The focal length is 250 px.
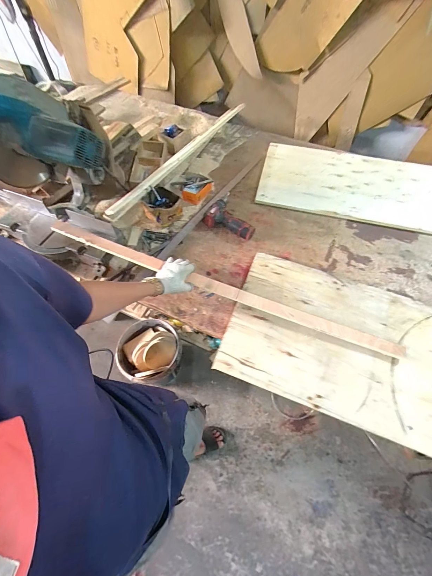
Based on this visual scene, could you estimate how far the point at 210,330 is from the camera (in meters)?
0.726

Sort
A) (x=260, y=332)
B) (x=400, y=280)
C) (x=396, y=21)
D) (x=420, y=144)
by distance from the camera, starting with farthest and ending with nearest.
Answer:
1. (x=420, y=144)
2. (x=396, y=21)
3. (x=400, y=280)
4. (x=260, y=332)

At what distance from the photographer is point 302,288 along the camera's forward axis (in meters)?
0.763

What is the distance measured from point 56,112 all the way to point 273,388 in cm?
95.3

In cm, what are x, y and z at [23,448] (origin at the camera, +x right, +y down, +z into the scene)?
(-12.2, 10.1, 15.5)

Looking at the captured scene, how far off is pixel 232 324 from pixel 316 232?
470mm

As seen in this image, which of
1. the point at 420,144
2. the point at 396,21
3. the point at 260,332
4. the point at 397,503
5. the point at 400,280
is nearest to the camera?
the point at 260,332

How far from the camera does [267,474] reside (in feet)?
3.732

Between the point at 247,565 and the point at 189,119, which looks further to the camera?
the point at 189,119

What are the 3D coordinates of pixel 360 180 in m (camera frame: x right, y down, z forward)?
(0.571, -0.425, 0.969)

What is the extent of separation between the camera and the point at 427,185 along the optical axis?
3.164 ft

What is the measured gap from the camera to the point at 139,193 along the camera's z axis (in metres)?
0.859

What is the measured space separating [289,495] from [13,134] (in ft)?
5.279

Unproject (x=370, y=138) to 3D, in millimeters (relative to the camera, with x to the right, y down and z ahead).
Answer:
(864, -838, 1372)

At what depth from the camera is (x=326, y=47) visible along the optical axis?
109.0 cm

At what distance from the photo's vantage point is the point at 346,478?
1.124 meters

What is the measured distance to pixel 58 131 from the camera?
56.9cm

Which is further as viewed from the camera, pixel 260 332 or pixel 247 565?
pixel 247 565

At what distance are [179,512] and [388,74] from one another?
7.036 ft

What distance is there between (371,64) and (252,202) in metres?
0.890

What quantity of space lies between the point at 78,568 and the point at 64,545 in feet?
0.171

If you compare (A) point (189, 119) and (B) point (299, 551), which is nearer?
(B) point (299, 551)

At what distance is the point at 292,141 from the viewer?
1070mm
